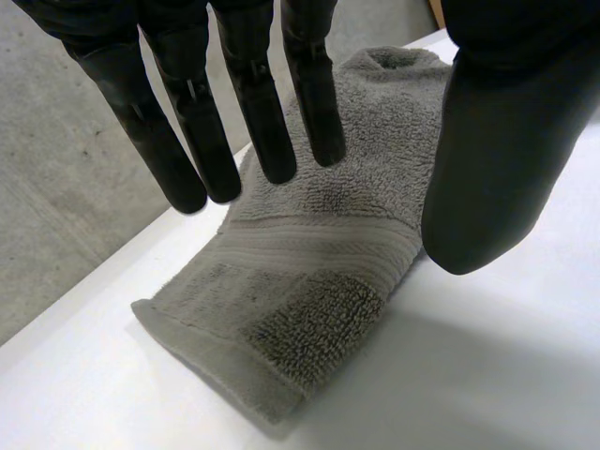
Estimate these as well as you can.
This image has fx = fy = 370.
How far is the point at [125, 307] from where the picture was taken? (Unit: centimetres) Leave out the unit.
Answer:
40.7
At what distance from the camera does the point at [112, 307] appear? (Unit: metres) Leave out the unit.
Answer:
0.424
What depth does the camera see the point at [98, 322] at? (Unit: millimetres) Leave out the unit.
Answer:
407
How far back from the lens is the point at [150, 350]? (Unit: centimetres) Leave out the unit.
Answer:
30.7
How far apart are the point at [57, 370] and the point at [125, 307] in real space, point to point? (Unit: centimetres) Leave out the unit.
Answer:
8.4
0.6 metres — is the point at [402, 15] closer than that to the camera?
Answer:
no
